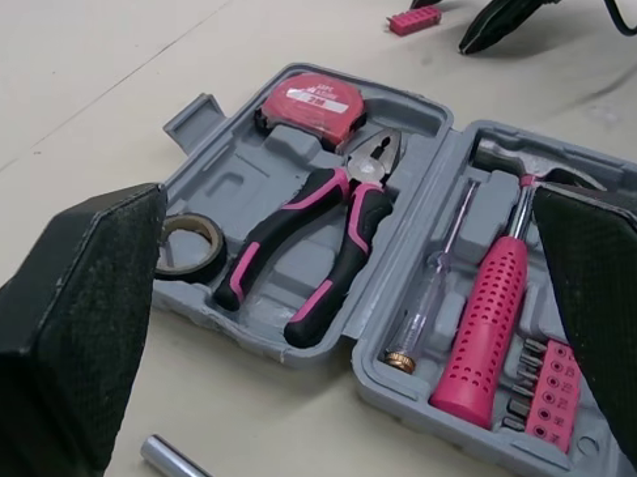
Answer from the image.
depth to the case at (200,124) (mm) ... 325
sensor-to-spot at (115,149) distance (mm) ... 341
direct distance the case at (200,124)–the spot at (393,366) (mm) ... 201
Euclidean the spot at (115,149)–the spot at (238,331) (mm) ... 186
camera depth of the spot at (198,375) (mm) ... 237
